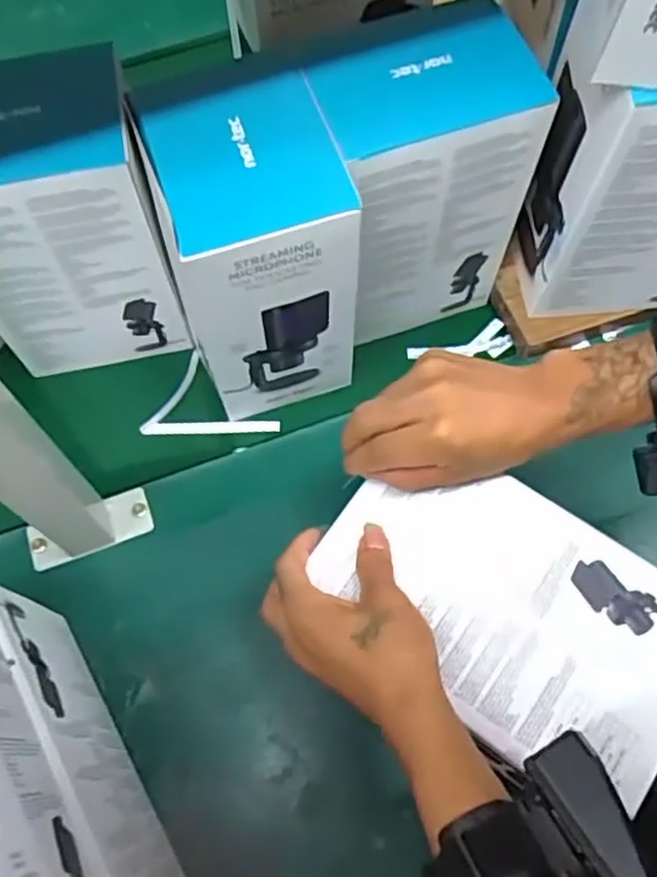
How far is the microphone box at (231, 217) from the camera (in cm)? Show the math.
Edges: (219, 66), (311, 399)
Physical size ≈ 26.3 cm
Size in the image = √((311 - 219)² + (399 - 66)²) = 345 px
Focal length ≈ 710 px
Distance = focal length · physical size / size in the image = 710 · 26.3 / 345 = 54.1 cm
